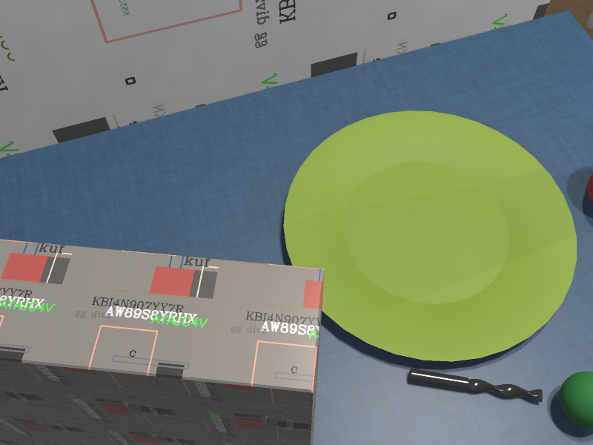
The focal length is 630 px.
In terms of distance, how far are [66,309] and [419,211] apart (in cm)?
41.6

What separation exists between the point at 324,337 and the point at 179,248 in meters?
0.161

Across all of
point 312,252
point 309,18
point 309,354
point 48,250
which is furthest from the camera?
point 309,18

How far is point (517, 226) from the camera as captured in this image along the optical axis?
59.3 cm

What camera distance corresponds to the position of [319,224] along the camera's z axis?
591 millimetres

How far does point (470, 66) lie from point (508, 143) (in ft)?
0.412

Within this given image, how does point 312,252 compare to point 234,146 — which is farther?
point 234,146

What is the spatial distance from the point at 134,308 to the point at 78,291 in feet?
0.081

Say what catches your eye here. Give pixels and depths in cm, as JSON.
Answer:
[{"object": "plate", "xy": [431, 235], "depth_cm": 59.2}]

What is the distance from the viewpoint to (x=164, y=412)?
0.929 feet

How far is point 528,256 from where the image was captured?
573mm

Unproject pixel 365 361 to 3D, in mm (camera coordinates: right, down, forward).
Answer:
(59, 118, 533)

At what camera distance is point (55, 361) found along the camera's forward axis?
0.780 feet

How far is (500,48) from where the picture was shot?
2.375 feet

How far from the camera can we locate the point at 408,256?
1.903 ft

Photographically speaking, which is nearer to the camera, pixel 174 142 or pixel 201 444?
pixel 201 444

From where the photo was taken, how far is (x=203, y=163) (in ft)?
2.107

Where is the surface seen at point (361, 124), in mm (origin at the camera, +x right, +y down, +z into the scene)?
(67, -101, 646)
